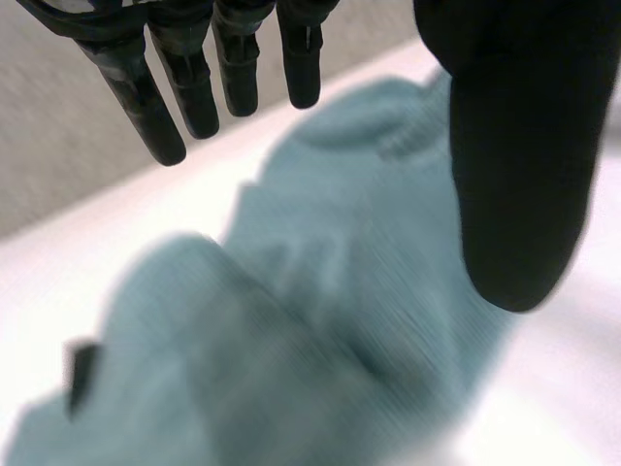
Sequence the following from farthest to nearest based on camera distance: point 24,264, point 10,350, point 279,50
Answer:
point 279,50
point 24,264
point 10,350

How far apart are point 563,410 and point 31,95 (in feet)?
2.595

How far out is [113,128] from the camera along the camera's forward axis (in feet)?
2.218

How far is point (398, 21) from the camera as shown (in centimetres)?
90.0

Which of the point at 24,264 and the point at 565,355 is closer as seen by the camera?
the point at 565,355

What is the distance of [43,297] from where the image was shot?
43.0cm

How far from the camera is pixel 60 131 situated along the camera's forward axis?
2.096 ft

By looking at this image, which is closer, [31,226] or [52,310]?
[52,310]

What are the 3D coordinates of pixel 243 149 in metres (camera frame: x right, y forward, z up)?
(-0.122, 0.682, 0.154)

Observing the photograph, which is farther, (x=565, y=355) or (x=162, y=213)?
(x=162, y=213)

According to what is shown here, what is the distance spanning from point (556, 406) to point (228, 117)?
0.705m

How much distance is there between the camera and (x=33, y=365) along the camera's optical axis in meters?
0.343

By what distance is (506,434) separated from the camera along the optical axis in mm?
264

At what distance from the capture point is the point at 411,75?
0.772 metres

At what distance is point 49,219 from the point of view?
0.665m

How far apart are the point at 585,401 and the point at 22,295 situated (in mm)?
567

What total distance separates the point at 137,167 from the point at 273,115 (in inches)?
11.33

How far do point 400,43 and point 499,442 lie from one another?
90.5 cm

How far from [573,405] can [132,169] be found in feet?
2.399

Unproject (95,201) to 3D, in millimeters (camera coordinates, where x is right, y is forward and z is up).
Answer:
(-384, 673, 62)

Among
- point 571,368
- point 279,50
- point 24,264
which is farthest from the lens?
point 279,50

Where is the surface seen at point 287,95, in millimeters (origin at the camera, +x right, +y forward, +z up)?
(-51, 818, 303)

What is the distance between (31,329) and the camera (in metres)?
0.384
